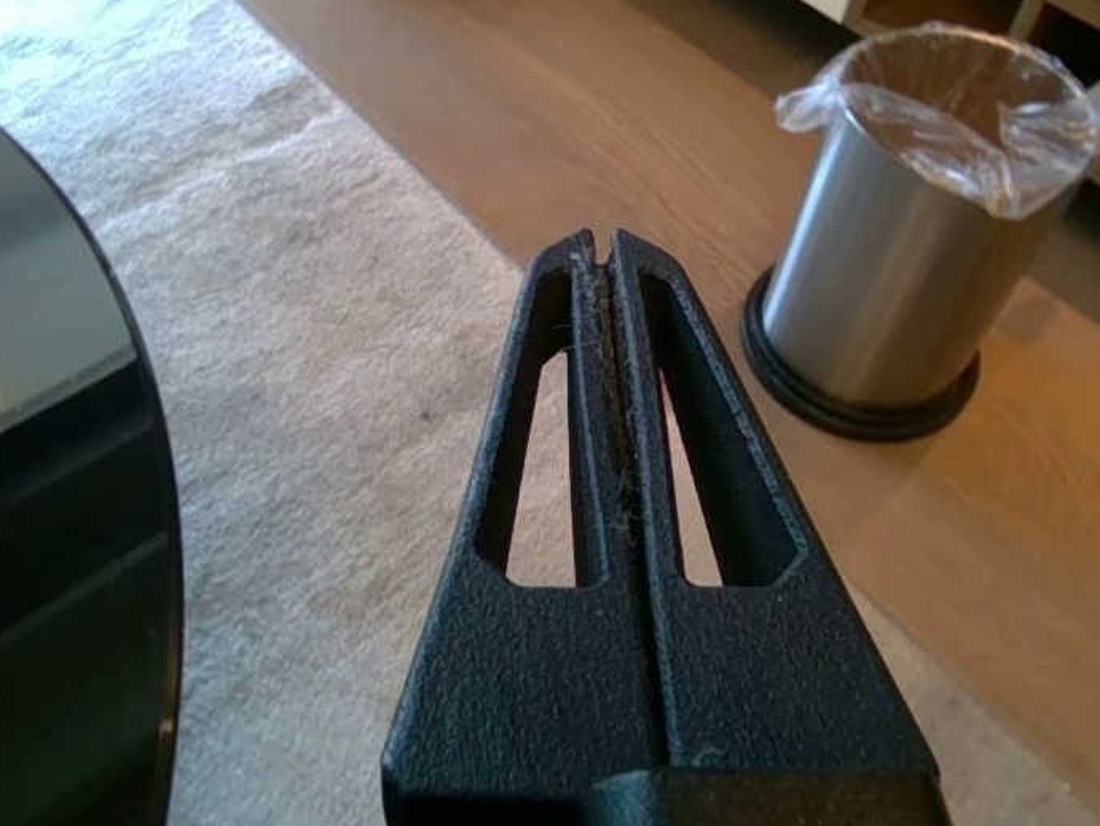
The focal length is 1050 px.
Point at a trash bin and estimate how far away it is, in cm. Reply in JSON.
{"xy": [903, 259], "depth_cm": 81.6}
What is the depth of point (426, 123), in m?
1.240
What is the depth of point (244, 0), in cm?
139.1
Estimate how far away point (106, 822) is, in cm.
31.7
